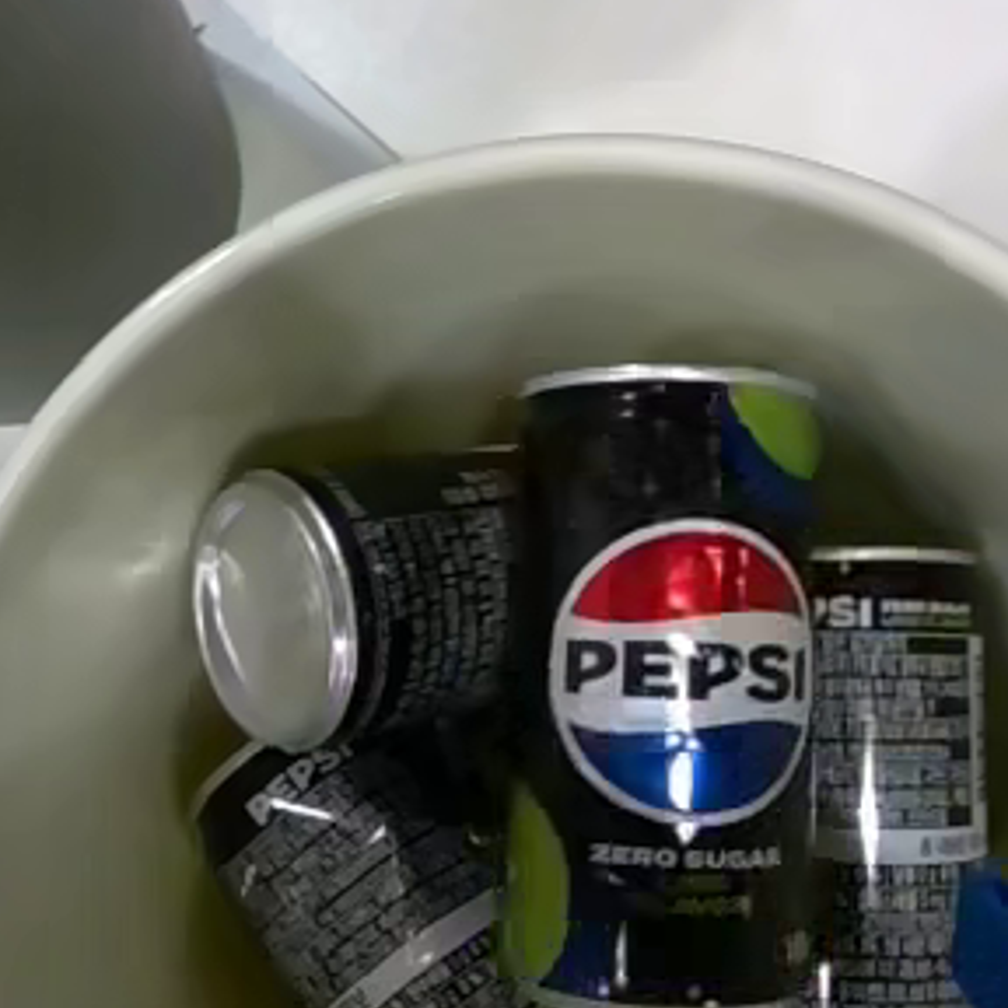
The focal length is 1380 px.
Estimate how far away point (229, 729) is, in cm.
29.2
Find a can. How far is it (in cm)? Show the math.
Pixel: (666, 656)
Opposite edges: (515, 694), (809, 698)
Size in the image = √((809 − 515)² + (698 − 694)²) = 294 px
Physical size ≈ 5.1 cm
Depth = focal length × physical size / size in the image = 1380 × 5.1 / 294 = 23.9 cm
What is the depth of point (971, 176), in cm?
42.3
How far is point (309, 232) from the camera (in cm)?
21.1
